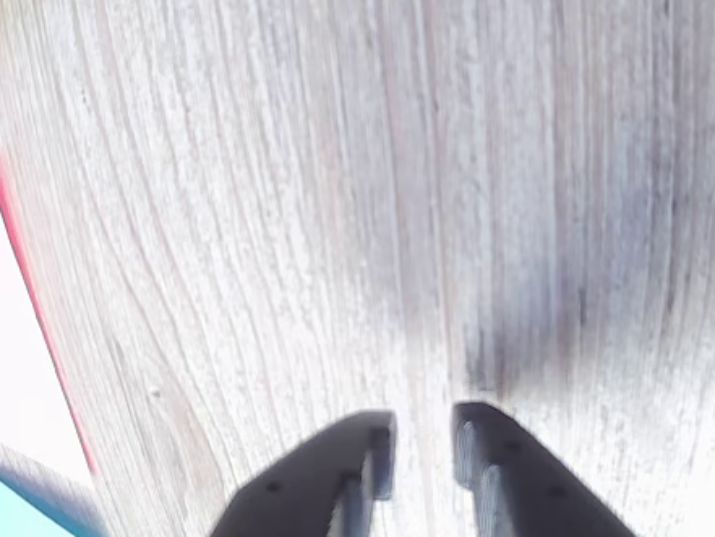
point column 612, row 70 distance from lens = 8.5 centimeters
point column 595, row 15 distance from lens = 8.2 centimeters
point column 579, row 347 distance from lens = 11.0 centimeters
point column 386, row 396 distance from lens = 13.4 centimeters
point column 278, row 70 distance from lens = 10.8 centimeters
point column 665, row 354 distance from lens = 10.4 centimeters
